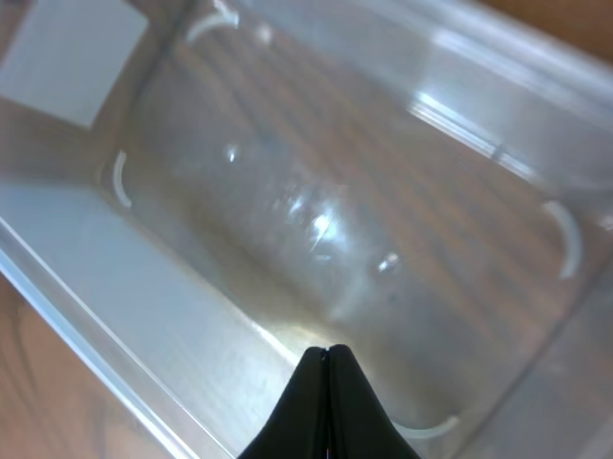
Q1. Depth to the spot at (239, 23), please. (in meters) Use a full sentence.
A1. The range from the camera to the spot at (239, 23) is 0.270 meters.

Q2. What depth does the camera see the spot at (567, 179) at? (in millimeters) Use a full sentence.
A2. The depth of the spot at (567, 179) is 201 millimeters.

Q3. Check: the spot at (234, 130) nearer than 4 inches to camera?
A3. no

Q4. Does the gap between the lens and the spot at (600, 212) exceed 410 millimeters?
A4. no

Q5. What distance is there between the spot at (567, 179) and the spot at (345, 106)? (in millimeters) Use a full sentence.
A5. The vector from the spot at (567, 179) to the spot at (345, 106) has a length of 124 millimeters.

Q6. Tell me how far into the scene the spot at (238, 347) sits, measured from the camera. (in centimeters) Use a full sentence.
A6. Looking through the camera, the spot at (238, 347) is about 25.9 centimeters away.

